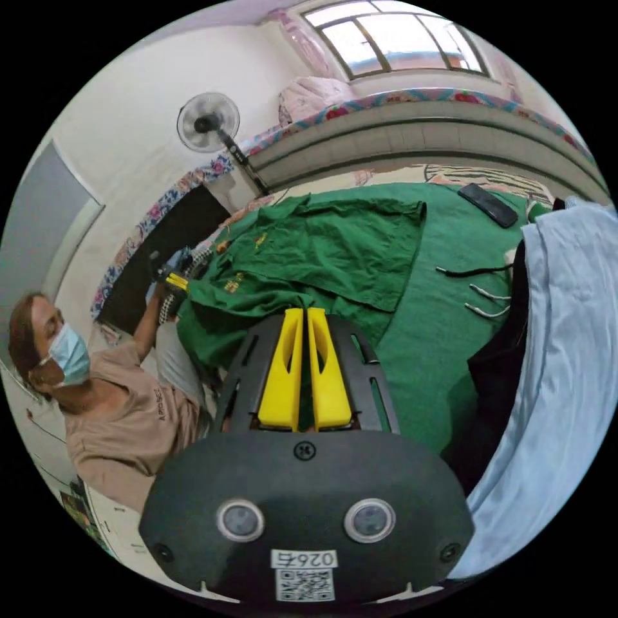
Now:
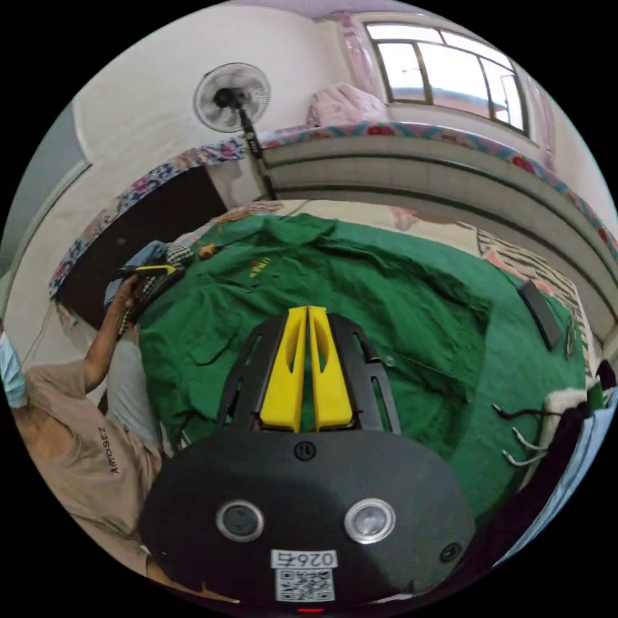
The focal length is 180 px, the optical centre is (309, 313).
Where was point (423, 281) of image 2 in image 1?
[370, 210]
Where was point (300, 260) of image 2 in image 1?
[286, 227]
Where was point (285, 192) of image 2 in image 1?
[276, 188]
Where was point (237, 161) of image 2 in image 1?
[229, 173]
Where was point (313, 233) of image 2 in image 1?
[293, 206]
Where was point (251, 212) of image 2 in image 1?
[250, 210]
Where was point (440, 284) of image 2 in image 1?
[380, 207]
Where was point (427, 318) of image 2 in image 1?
[370, 229]
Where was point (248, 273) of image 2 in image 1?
[253, 247]
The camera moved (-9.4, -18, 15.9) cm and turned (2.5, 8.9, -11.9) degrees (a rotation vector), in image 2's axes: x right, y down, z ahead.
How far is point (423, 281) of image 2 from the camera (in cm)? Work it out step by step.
In image 1: (370, 210)
Lens distortion: too large to triangulate
Estimated depth ≈ 35.8 cm
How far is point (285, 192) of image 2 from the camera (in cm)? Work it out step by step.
In image 1: (276, 188)
Lens distortion: too large to triangulate
Estimated depth ≈ 141.2 cm
